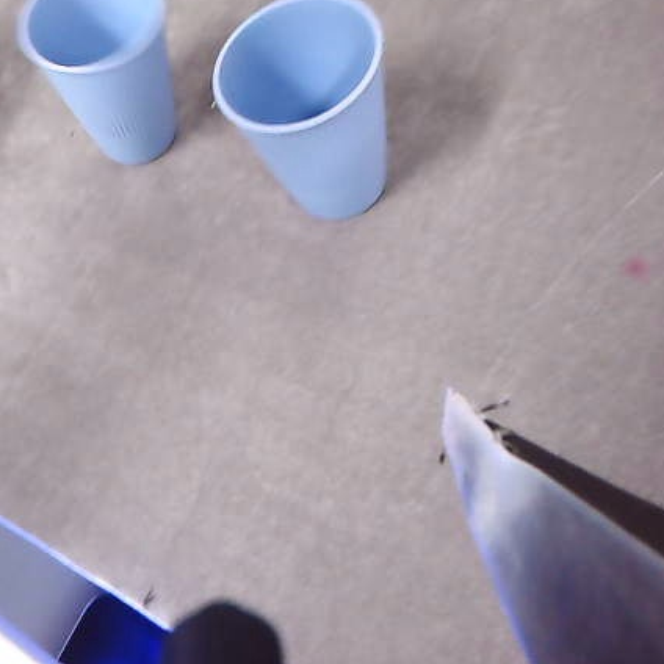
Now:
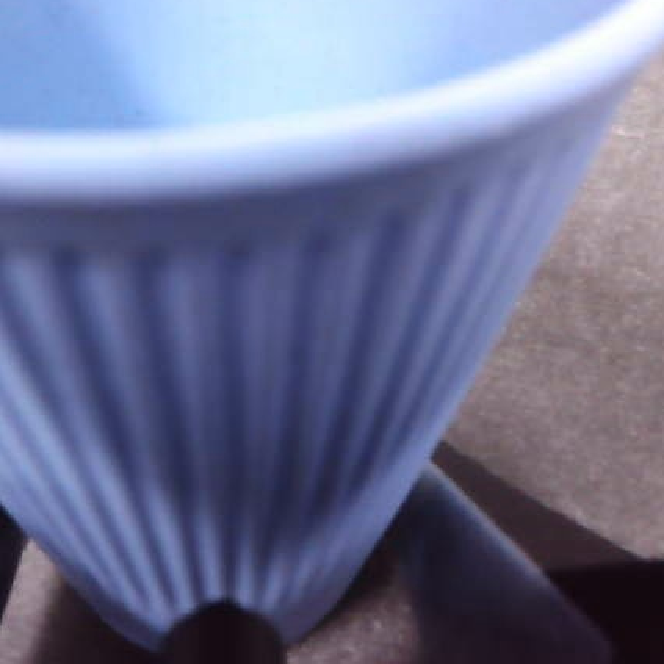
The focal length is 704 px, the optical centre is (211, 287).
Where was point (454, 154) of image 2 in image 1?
[360, 95]
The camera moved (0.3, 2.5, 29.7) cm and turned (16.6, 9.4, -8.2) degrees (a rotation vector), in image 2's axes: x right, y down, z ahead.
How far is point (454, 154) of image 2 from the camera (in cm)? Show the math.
Same point in image 1: (360, 95)
Lens distortion: small
Corrected for the turn = (360, 95) rotated by (-16.6, -9.4, 8.2) degrees = (249, 319)
Parallax in x = 249 - 454 = -205 px
Pixels from centre = 249 - 211 = 38 px
Depth = (focal length * move right - pixels from centre * move ahead) / parallax = (704 * 0.3 - 38 * 29.7) / (-205) = (211.2 - 1128.6) / (-205) = -917.4 / (-205) = 4.5 cm
